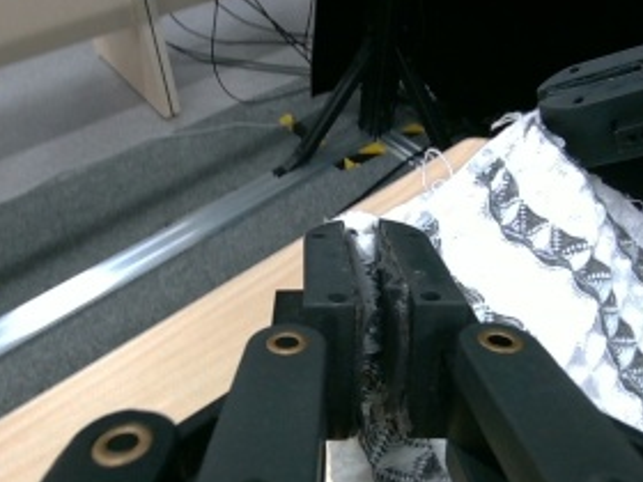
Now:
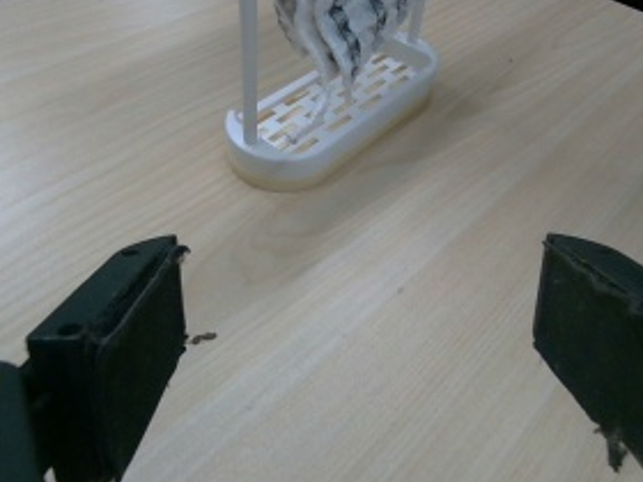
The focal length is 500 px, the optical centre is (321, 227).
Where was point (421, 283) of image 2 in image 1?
out of view
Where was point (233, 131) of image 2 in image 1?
out of view
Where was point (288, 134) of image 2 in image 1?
out of view
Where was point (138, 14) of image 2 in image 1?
hidden
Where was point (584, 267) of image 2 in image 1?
on the gripper
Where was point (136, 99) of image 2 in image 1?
out of view
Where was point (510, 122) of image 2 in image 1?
out of view
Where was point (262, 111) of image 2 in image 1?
out of view
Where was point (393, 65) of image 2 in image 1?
out of view
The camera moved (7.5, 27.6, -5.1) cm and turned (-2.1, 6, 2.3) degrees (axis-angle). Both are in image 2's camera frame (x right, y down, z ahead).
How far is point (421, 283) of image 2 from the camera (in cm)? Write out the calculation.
Match in image 1: out of view, so can't triangulate
Estimated depth ≈ 25.1 cm
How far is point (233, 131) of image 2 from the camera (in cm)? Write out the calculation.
Match in image 1: out of view, so can't triangulate
Estimated depth ≈ 27.7 cm
